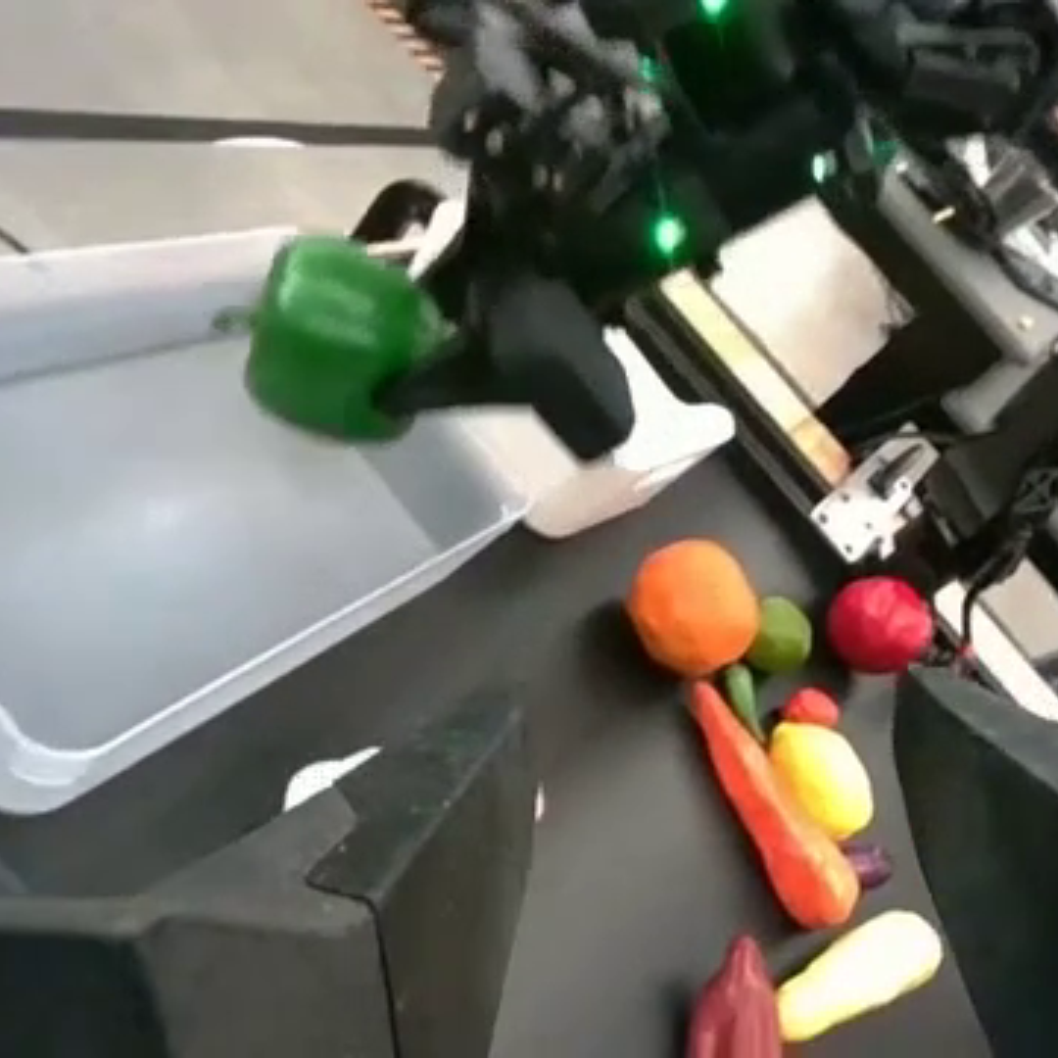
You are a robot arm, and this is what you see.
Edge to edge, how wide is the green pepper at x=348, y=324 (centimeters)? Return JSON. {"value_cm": 6.1}
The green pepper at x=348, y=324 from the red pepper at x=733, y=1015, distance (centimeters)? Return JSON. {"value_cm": 33.0}
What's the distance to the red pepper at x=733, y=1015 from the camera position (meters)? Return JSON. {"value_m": 0.409}
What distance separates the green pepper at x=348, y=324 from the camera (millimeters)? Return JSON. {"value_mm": 370}
